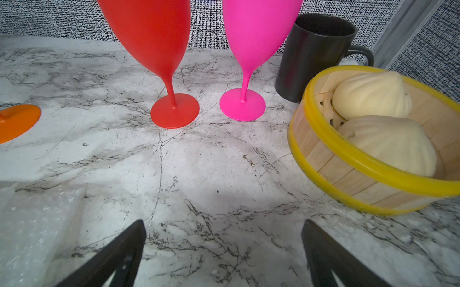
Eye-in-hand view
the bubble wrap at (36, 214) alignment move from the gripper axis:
Left by 19.2 cm; down by 4.9 cm.
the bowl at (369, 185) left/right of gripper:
Right.
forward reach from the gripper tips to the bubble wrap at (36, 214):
5.0 cm.
